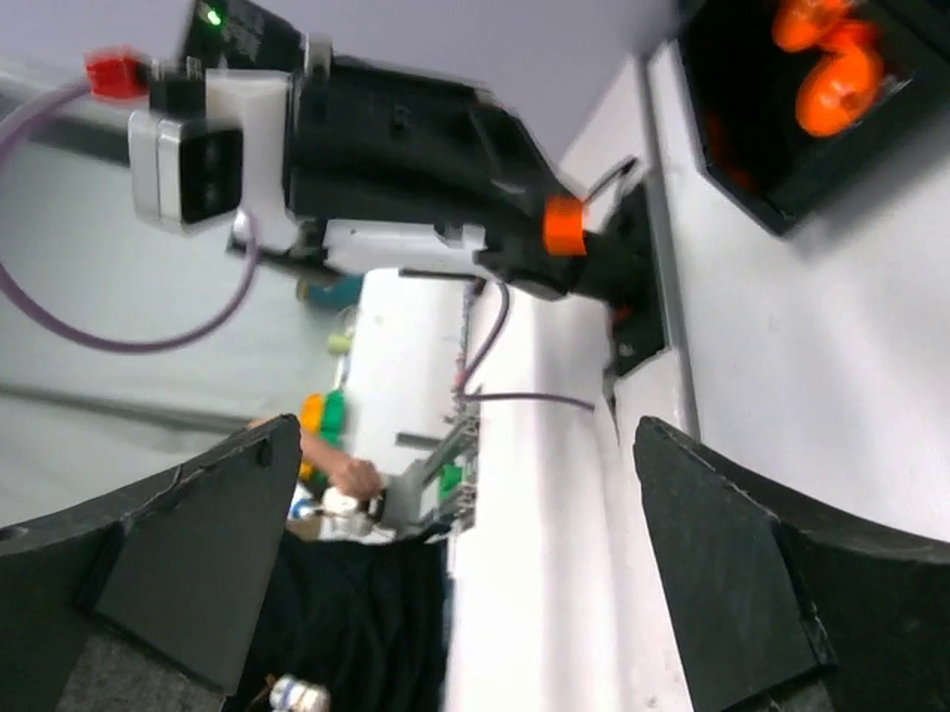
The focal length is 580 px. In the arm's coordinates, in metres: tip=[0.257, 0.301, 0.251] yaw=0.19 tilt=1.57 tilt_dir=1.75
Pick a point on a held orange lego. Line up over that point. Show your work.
Held orange lego: at (561, 226)
Spot straight below the gripper: right of the picture
Gap right in the picture ≈ -0.007 m
Gap up in the picture ≈ 0.109 m
Picture right, in the arm's axes = (cos(yaw), sin(yaw)) = (cos(0.19), sin(0.19)) = (0.982, 0.189)
Picture up, in the arm's axes = (-sin(yaw), cos(yaw)) = (-0.189, 0.982)
Move = gap right × picture right + gap up × picture up = -0.007 × (0.982, 0.189) + 0.109 × (-0.189, 0.982) = (-0.027, 0.106) m
New position = tip + move = (0.257, 0.301) + (-0.027, 0.106) = (0.230, 0.407) m
Distance to move = √((-0.027)² + 0.106²) = 0.109 m
Already lined up (within 0.02 m)? 0.109 ≥ 0.02, so no
